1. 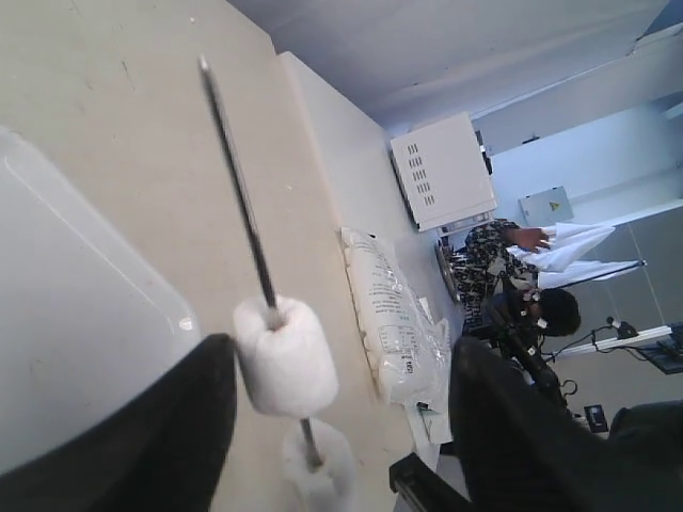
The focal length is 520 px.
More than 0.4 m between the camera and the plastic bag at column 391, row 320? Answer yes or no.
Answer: yes
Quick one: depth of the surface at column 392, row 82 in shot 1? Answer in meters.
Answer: It's about 1.426 m away.
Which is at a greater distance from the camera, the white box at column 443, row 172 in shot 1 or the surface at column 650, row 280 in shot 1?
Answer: the surface at column 650, row 280 in shot 1
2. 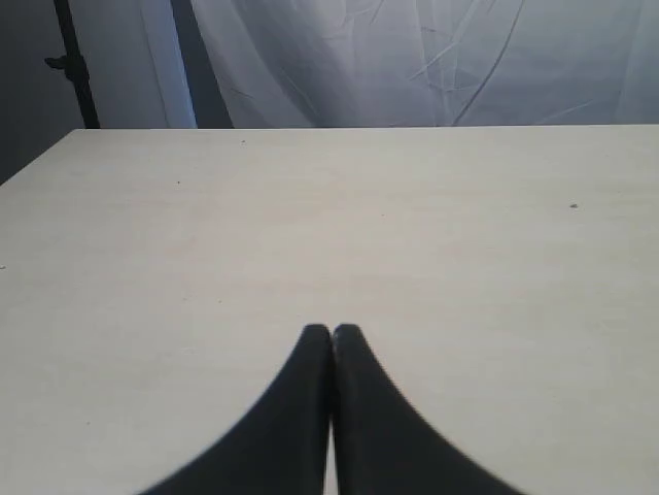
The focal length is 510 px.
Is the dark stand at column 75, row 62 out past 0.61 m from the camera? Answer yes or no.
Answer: yes
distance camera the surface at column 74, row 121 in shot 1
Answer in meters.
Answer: 0.346 m from the camera.
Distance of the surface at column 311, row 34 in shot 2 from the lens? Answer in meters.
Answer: 0.782 m.
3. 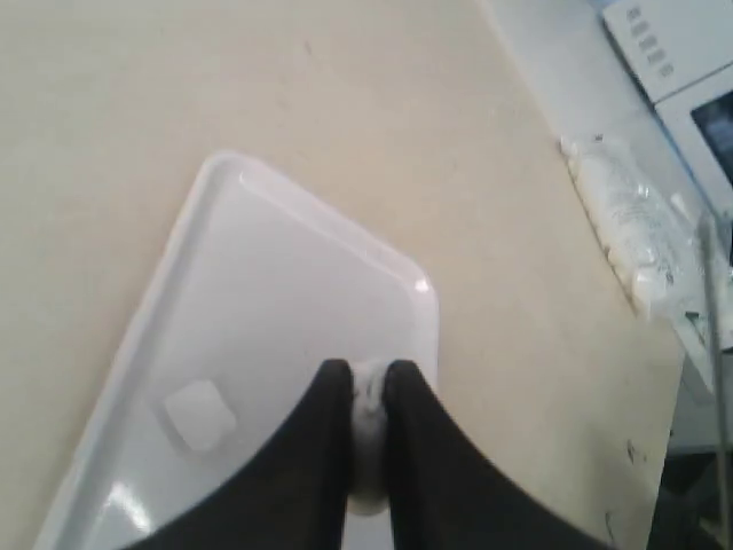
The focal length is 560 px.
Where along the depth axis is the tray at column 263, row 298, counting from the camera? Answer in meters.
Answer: The camera is 0.305 m from the tray at column 263, row 298.
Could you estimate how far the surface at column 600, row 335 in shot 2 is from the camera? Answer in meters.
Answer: 0.347 m from the camera.
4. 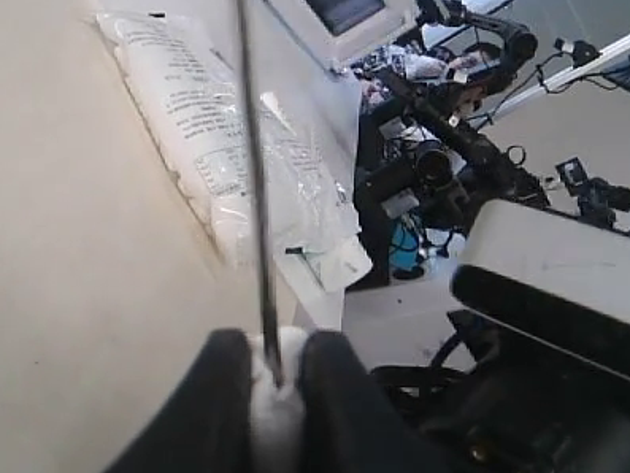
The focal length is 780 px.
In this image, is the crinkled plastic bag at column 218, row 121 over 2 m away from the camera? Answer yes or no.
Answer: no
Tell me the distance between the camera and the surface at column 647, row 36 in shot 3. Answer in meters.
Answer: It's about 1.352 m away.
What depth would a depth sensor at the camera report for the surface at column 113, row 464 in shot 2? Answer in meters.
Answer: 0.286 m or so.
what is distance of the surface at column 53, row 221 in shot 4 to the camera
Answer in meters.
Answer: 0.502 m or so.
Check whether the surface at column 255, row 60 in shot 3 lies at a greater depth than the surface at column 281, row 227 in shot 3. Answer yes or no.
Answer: yes
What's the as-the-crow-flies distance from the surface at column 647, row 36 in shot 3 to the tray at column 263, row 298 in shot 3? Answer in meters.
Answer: Best guess: 1.380 m.
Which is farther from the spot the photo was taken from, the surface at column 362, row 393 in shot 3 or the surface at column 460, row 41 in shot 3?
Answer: The surface at column 460, row 41 in shot 3 is farther.
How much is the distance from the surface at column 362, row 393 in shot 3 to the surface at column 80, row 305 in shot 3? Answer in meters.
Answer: Best guess: 0.174 m.
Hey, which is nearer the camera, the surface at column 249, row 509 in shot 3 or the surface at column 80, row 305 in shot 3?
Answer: The nearer one is the surface at column 249, row 509 in shot 3.
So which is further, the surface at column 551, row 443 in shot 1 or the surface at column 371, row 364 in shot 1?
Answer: The surface at column 371, row 364 in shot 1 is further away.
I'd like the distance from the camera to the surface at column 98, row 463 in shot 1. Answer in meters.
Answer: I'd say 0.068 m.
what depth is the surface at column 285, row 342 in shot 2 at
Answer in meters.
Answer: The depth is 0.356 m.
